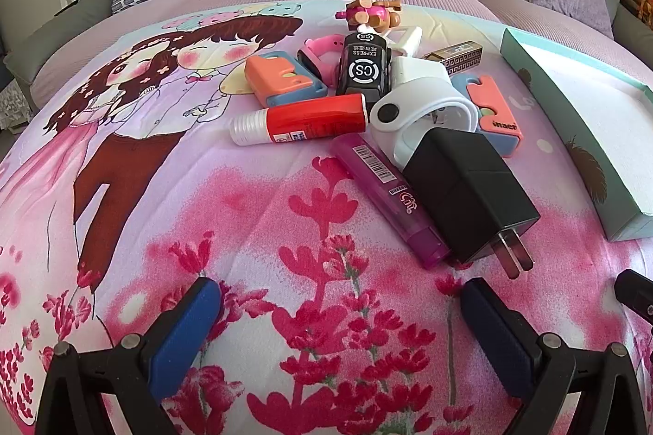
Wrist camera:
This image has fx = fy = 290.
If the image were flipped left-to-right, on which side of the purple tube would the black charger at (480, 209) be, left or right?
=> Left.
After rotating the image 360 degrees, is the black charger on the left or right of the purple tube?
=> Right.
